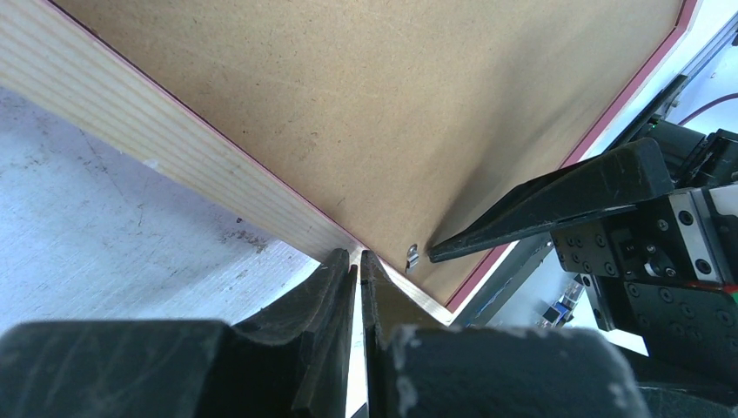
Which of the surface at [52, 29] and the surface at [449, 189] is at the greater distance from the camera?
surface at [449, 189]
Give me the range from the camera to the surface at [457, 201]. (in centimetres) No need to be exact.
22
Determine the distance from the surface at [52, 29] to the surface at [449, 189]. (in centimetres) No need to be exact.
18
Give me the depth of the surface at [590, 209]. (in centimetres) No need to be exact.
16
